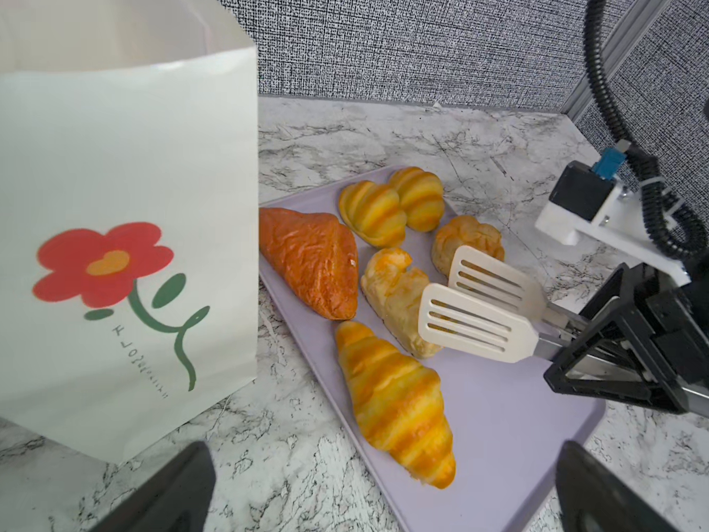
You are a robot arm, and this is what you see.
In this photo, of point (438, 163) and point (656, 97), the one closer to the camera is point (438, 163).
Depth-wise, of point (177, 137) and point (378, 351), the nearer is point (177, 137).
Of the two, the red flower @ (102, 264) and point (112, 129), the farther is the red flower @ (102, 264).
